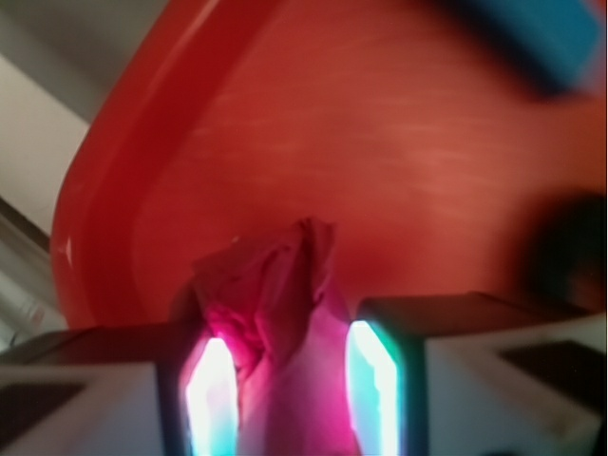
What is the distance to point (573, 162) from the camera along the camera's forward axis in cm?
7.7

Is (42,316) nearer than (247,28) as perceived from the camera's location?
No

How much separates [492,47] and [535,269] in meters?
0.060

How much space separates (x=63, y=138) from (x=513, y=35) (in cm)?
12.8

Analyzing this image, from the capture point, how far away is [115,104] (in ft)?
0.245

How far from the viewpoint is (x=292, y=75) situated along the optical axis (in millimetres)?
82

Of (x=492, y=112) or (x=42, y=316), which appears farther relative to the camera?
(x=42, y=316)

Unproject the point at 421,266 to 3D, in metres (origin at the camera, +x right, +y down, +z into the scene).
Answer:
(0.037, 0.009, 0.087)

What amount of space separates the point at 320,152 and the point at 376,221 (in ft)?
0.081

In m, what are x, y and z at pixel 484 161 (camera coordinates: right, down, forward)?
(0.051, -0.019, 0.080)

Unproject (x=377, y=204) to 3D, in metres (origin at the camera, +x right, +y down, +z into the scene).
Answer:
(0.025, -0.008, 0.086)

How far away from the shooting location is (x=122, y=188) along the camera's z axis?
85mm

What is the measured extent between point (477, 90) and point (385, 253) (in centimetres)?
4.8

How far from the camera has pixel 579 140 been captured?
7.5cm

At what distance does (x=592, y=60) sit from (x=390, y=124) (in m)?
0.049

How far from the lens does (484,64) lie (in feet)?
0.244

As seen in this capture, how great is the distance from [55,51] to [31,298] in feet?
0.277

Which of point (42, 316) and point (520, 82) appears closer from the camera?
point (520, 82)

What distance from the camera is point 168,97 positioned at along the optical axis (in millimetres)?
78

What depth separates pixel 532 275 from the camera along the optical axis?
0.084m

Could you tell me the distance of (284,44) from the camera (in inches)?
3.17
